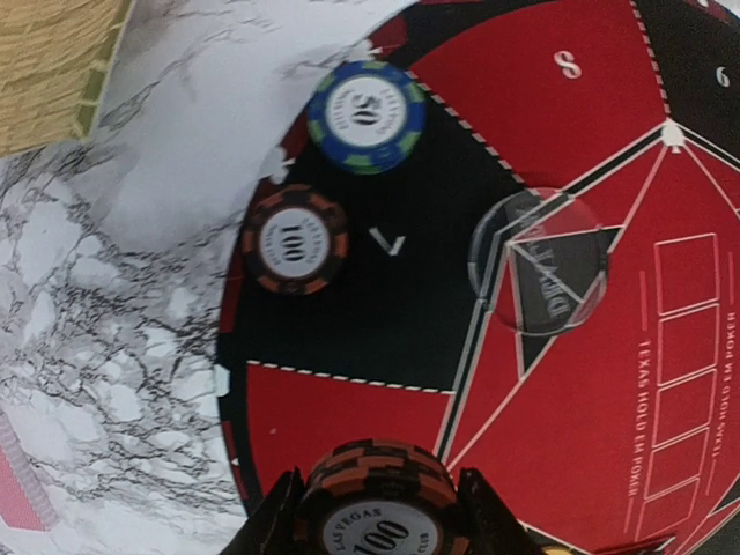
Q1. Give me the depth of the point at (x=340, y=306).
(A) 22.0 cm
(B) 11.2 cm
(C) 30.8 cm
(D) 15.7 cm
A1. (D) 15.7 cm

Q2. depth from camera for the point at (x=223, y=539)
(A) 34.8 cm
(B) 17.6 cm
A2. (B) 17.6 cm

Q3. Need depth of the point at (x=696, y=138) from the camera.
(A) 21.3 cm
(B) 14.4 cm
A3. (B) 14.4 cm

Q4. Is the gap between the camera and the point at (x=524, y=342) smaller than 27 cm?
(A) Yes
(B) No
A4. (A) Yes

Q5. Say the depth of the point at (x=587, y=54).
(A) 20.8 cm
(B) 14.2 cm
(C) 6.6 cm
(D) 9.7 cm
A5. (B) 14.2 cm

Q6. Tell me the distance from the viewpoint to the point at (x=531, y=316).
(A) 15.1 cm
(B) 9.9 cm
A6. (A) 15.1 cm

